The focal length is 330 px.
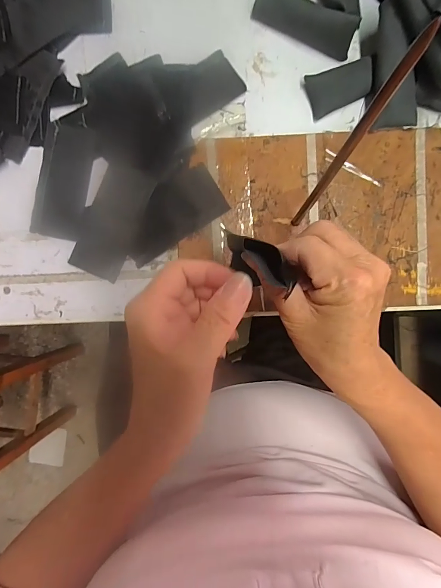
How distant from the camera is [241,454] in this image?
27.5 cm

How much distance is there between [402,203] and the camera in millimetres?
332

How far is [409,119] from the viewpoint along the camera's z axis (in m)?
0.323

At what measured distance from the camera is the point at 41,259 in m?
0.349

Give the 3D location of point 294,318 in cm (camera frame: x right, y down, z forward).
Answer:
(4.6, 1.6, 20.8)

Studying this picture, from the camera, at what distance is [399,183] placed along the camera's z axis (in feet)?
1.090

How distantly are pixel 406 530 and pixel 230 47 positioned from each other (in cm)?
44.1

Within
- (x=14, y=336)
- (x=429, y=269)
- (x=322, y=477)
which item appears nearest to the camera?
(x=322, y=477)

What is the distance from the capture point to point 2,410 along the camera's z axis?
3.643 feet

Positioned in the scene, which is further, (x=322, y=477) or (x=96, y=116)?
(x=96, y=116)

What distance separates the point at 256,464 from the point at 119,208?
272 mm

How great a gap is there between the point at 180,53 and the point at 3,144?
0.677 feet

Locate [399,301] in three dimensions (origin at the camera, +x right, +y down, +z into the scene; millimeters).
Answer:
(180, 8, 333)

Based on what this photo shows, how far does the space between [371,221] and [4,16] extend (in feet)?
1.381

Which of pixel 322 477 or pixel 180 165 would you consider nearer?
pixel 322 477

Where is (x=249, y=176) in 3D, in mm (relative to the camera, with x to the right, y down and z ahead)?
(29, -119, 335)

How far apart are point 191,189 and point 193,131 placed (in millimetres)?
60

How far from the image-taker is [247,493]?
0.238m

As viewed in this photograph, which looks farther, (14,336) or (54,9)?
(14,336)

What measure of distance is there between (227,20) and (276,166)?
16.6 cm

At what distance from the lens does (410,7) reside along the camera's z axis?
28.7cm

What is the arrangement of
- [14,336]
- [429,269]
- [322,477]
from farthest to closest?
[14,336]
[429,269]
[322,477]

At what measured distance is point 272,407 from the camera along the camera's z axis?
321mm
